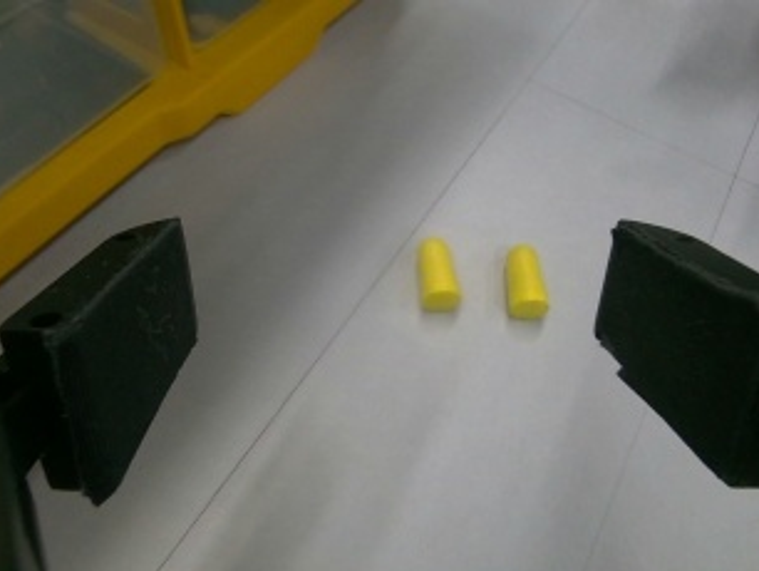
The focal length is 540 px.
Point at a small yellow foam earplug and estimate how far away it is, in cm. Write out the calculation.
Position in the image: (442, 291)
Endpoints: (436, 238), (441, 310)
Span in pixels = √((441 - 436)² + (310 - 238)²) = 72 px
True span ≈ 2.4 cm
Distance = focal length × true span / span in pixels = 540 × 2.4 / 72 = 18.0 cm
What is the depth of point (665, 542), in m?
0.143
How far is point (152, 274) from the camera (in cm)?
8.9
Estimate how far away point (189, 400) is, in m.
0.153
